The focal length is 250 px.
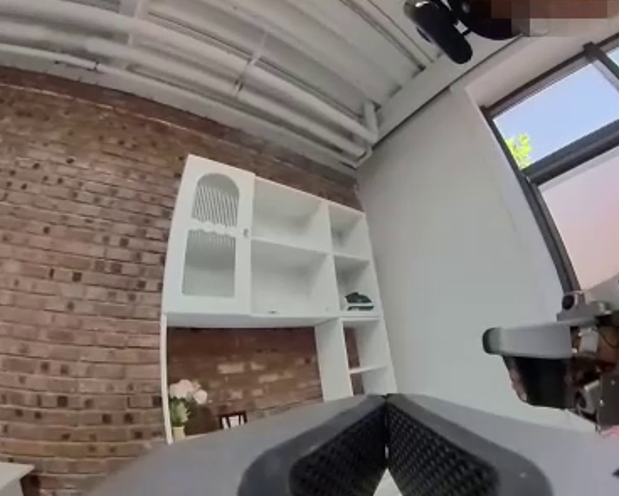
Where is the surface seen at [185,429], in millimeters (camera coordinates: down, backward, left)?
(733, -920, 562)

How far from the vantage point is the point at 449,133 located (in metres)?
1.48

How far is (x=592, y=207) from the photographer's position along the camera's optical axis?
879 millimetres

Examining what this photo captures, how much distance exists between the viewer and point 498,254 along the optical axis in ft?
3.50

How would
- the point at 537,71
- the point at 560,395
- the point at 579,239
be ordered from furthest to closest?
the point at 537,71
the point at 579,239
the point at 560,395

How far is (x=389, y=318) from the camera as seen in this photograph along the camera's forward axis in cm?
160.5

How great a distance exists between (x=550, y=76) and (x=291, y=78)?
193.5cm

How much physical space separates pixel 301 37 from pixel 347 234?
4.551ft

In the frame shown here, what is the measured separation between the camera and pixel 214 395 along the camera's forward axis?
1.05m

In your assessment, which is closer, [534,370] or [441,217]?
[534,370]

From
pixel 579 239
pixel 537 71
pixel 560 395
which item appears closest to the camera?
pixel 560 395

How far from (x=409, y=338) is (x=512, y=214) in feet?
3.17

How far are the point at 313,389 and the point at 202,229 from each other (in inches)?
38.56

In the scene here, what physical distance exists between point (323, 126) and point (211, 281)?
4.367 ft

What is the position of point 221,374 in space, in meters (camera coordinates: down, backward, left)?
(0.563, -1.107, 0.427)

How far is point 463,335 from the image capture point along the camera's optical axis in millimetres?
1135

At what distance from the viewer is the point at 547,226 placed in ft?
3.42

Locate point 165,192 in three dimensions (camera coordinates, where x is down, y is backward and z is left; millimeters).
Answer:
(-292, -1327, 767)

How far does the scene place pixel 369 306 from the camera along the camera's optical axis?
4.326 ft

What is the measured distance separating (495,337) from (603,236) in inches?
62.05

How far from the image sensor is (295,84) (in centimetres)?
179.3

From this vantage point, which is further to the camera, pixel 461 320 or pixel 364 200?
pixel 364 200

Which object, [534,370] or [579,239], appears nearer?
[534,370]
